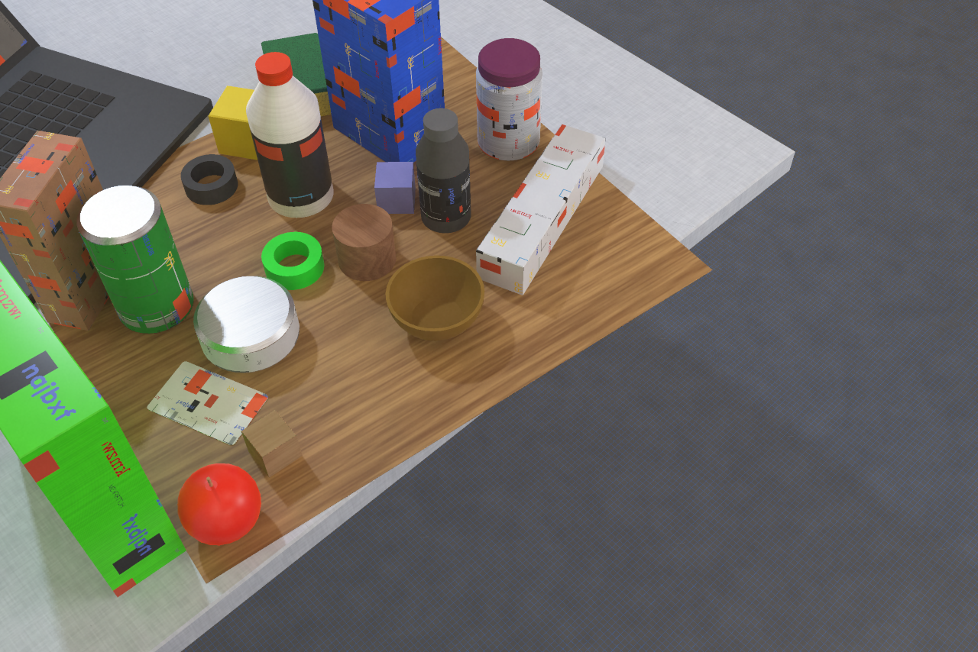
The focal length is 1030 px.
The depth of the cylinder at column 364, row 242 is 906 millimeters.
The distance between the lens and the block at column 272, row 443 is 796 millimeters.
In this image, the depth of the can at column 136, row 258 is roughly 825 millimeters.
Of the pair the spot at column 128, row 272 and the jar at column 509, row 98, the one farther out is the jar at column 509, row 98.
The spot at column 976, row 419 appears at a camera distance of 1713 millimeters.
